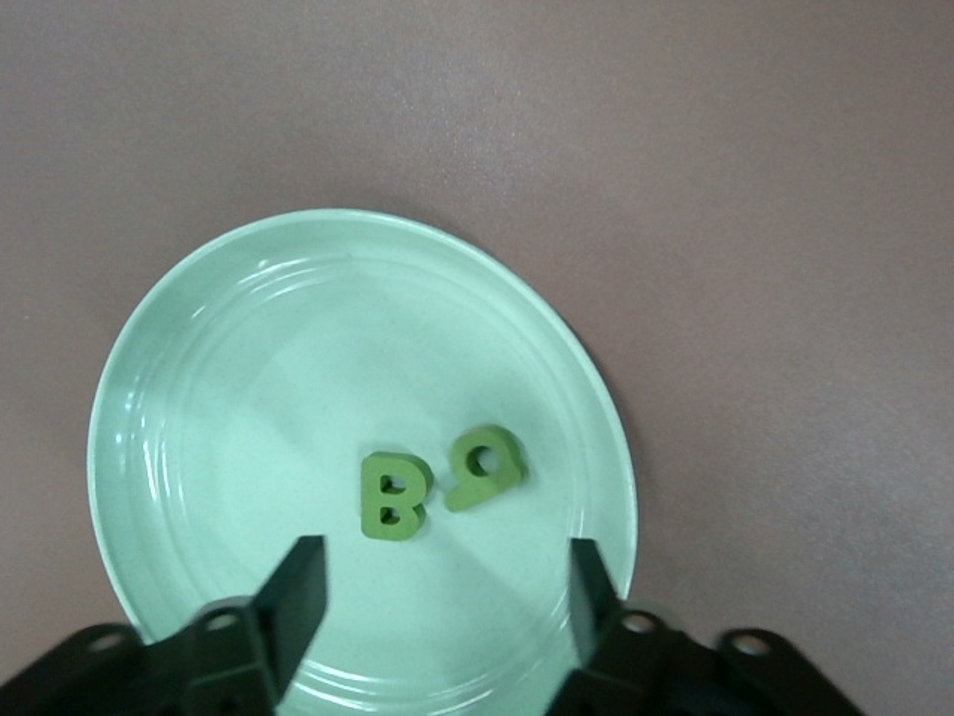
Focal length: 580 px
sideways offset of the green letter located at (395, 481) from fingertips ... left by 21 millimetres
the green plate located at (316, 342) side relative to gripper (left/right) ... left
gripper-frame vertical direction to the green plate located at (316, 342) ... up
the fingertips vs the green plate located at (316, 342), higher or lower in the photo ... lower
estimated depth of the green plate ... 215 millimetres
